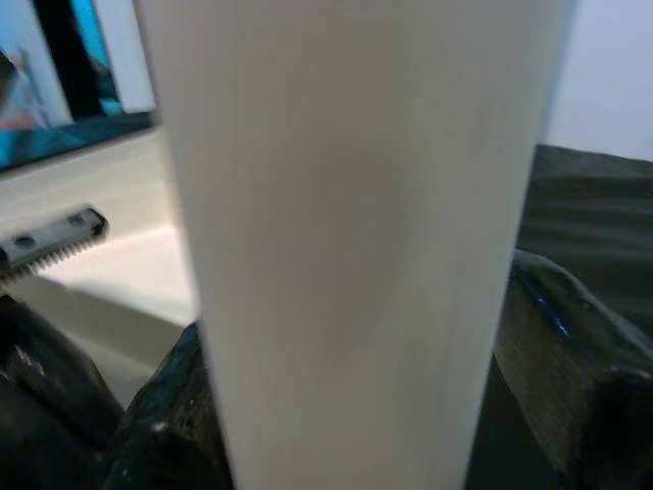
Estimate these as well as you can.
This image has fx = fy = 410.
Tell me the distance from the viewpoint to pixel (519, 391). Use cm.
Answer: About 7.1 centimeters
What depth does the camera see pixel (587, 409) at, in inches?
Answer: About 2.3 inches
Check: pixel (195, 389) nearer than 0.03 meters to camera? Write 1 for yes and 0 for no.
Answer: 0
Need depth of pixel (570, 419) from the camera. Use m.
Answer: About 0.060 meters
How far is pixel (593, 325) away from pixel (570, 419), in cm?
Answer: About 1.4 centimeters
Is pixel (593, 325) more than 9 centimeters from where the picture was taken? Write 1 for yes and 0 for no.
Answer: 0
